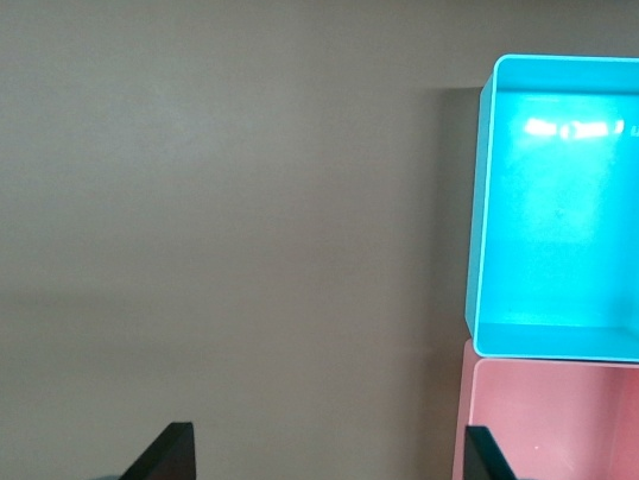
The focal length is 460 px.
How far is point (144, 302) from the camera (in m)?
0.615
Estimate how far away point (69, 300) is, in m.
0.616
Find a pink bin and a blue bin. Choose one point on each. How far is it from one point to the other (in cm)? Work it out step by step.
Pink bin: at (589, 429), depth ≈ 63.1 cm
Blue bin: at (600, 147), depth ≈ 57.3 cm
Offset across the image ≈ 37.5 cm
Depth offset = 63.1 − 57.3 = 5.8 cm
Total distance = √(offset across the image² + depth offset²) = √(37.5² + 5.8²) = 37.9 cm
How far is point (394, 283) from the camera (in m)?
0.605
